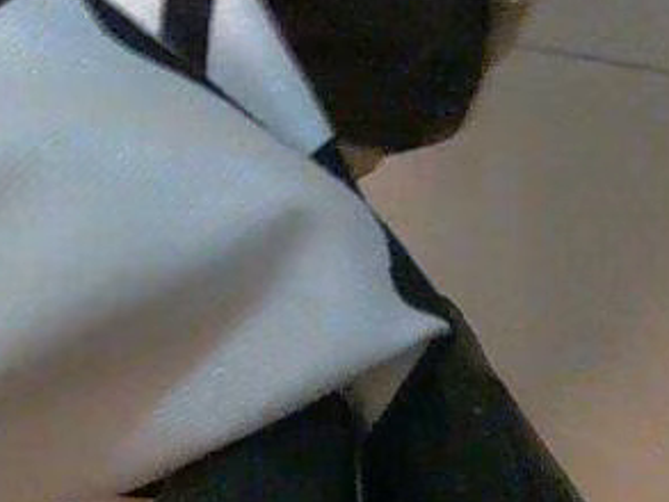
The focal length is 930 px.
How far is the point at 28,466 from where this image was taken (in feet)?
0.215

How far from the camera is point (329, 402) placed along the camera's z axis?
0.070 meters

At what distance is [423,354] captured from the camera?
73 mm

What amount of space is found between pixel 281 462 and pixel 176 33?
3.8 cm

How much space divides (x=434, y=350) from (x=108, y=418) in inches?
1.00

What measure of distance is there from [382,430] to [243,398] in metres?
0.012

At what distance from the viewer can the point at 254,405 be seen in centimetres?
6.5

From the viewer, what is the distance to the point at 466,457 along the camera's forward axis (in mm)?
65

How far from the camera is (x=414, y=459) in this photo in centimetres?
6.6

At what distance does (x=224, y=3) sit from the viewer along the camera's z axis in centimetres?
8.3

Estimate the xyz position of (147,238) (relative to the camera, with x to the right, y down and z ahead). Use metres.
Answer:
(-0.013, -0.001, 0.063)

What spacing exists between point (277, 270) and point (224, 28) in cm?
2.6

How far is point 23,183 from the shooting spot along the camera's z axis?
0.203 feet

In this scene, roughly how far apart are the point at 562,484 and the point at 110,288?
3.4cm

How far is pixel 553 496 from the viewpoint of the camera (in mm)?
64

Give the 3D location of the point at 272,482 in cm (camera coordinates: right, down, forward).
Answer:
(-0.4, 1.6, 6.2)

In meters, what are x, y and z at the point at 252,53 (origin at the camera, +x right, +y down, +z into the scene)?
(-0.007, -0.017, 0.082)
